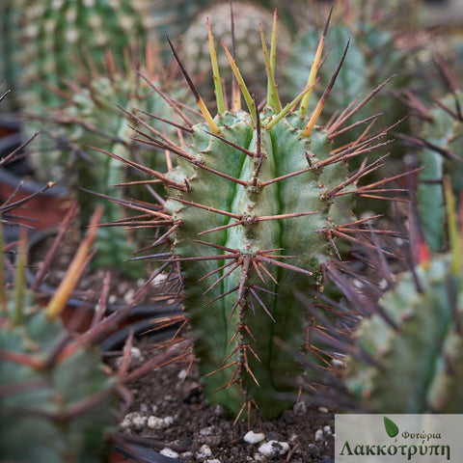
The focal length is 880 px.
Distance, the small white pebble @ [274, 449] to the blurred cactus @ [113, 135]? Use millimetres. 119 millimeters
Depth of the potted cactus @ [254, 228] from the viewer? Use millimetres. 190 millimeters
400 millimeters — is the small white pebble @ [274, 449] closer than that to the camera? yes
depth of the point at [435, 395]
Use millimetres. 153 millimeters
Which sits closer to the camera, the point at [32, 395] or the point at [363, 80], in this frame? the point at [32, 395]
Which of the point at [197, 291] and the blurred cactus @ [113, 135] is the camera farther from? the blurred cactus @ [113, 135]
